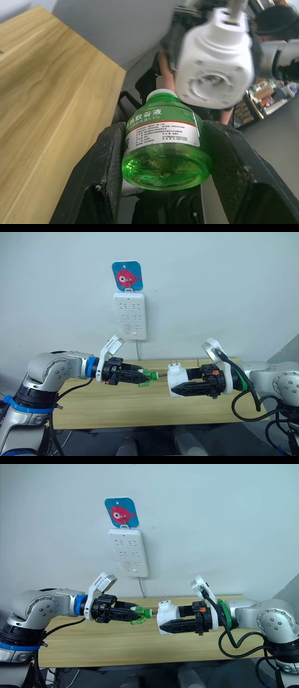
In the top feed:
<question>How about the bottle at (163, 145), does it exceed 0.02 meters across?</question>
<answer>yes</answer>
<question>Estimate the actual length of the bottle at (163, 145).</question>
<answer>0.051 meters</answer>
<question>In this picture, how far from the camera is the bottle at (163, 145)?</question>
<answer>0.073 meters</answer>
